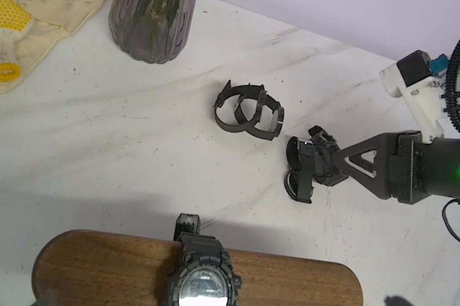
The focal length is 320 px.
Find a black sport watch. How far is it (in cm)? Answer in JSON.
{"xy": [201, 289], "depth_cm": 21.2}
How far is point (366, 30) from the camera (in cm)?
70.1
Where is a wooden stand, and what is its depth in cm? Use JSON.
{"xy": [105, 271], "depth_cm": 20.7}
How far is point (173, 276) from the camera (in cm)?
20.6
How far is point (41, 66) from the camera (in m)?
0.36
